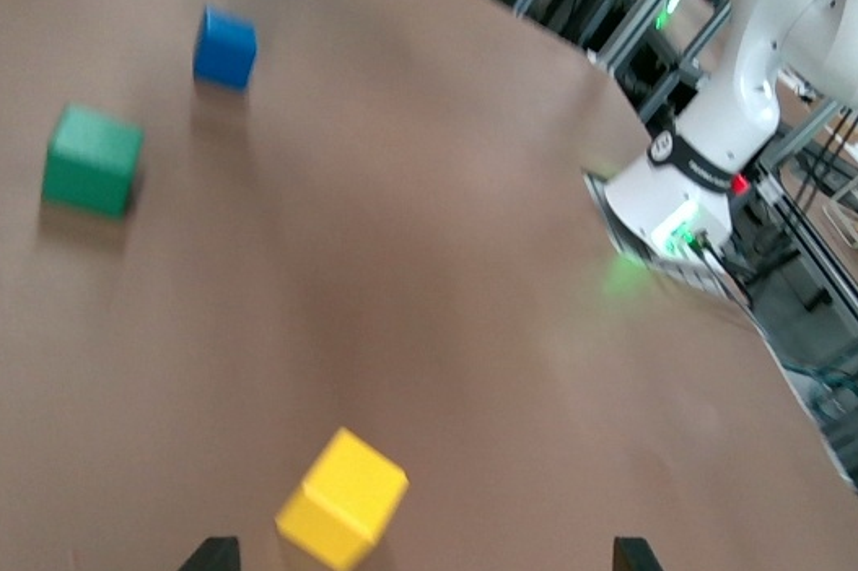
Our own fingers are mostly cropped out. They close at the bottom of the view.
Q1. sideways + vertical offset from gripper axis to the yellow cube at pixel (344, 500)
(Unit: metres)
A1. It's 0.061 metres left and 0.061 metres down.

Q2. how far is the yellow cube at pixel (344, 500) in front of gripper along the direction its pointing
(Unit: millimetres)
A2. 187 millimetres along the approach axis.

